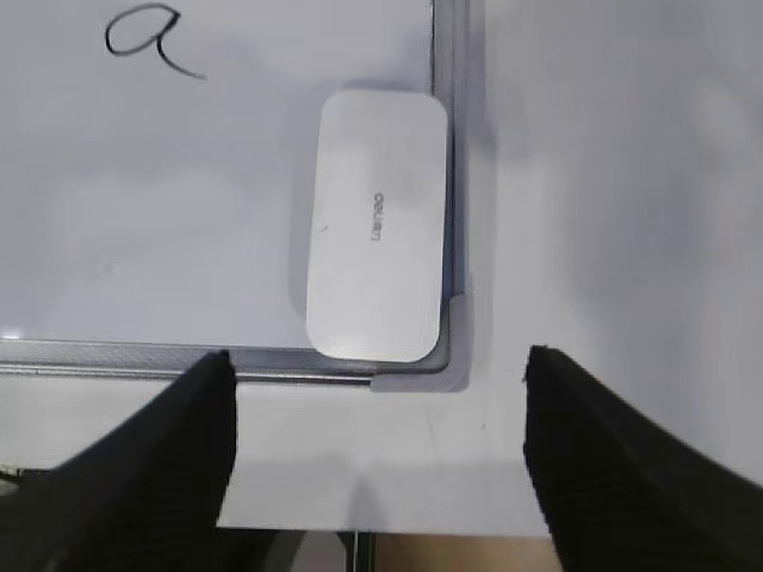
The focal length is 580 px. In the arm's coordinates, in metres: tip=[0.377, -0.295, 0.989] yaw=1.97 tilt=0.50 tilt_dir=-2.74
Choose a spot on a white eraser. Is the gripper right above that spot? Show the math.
White eraser: pixel (374, 279)
Spot straight below the gripper: (373, 345)
Offset right in the picture ≈ 0.000 m
Offset up in the picture ≈ 0.029 m
Picture right, in the arm's axes = (cos(yaw), sin(yaw)) = (cos(1.97), sin(1.97)) = (-0.389, 0.921)
Picture up, in the arm's axes = (-sin(yaw), cos(yaw)) = (-0.921, -0.389)
Move = offset right × picture right + offset up × picture up = 0.000 × (-0.389, 0.921) + 0.029 × (-0.921, -0.389) = (-0.027, -0.011) m
Target = tip + move = (0.377, -0.295) + (-0.027, -0.011) = (0.350, -0.306) m
Length of the move = √((-0.027)² + (-0.011)²) = 0.029 m
Lined up (within 0.02 m)? 0.029 ≥ 0.02, so no
